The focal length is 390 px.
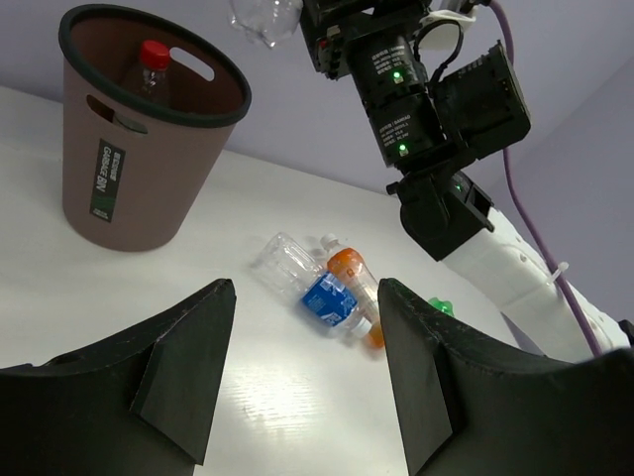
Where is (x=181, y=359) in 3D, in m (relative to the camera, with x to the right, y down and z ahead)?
(-0.034, 0.028, 0.095)

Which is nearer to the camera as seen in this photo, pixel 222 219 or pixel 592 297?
pixel 222 219

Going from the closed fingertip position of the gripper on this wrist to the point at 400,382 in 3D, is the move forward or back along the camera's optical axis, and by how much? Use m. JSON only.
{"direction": "back", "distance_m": 0.038}

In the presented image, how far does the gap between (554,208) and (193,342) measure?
100.2 centimetres

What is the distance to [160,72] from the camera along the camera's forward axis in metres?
0.46

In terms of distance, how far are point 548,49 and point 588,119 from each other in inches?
8.64

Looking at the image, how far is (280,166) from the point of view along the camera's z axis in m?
0.83

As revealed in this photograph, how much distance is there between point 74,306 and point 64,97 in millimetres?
228

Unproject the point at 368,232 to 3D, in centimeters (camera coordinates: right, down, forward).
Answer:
(10.4, -2.4, 83.8)

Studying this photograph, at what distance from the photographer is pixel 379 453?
529 mm

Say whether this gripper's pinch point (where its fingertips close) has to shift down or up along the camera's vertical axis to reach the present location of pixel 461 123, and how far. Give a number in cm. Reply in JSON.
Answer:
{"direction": "up", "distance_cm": 10.9}

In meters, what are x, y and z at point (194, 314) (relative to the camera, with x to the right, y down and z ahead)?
(-0.034, 0.019, 0.106)

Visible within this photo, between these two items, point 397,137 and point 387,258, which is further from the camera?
point 387,258

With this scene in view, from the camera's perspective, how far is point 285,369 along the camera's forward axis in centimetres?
53.3

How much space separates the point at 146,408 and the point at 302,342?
514 millimetres

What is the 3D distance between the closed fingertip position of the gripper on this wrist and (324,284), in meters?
0.44

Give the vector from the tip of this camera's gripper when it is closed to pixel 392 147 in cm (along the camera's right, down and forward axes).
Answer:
(6.7, -9.7, 17.5)

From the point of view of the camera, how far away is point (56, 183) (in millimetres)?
528

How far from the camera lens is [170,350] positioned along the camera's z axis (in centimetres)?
8.8

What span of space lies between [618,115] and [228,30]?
81.8 centimetres

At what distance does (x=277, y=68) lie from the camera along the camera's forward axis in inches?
26.70

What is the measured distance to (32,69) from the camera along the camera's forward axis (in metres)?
0.59

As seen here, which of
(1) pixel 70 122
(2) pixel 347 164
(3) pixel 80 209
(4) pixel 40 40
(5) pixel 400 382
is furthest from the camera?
(2) pixel 347 164

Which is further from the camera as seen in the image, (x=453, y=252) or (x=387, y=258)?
(x=387, y=258)

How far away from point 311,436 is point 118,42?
53.0cm

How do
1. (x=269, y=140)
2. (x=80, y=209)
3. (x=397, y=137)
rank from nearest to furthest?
(x=397, y=137)
(x=80, y=209)
(x=269, y=140)

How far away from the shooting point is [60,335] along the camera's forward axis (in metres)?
0.42
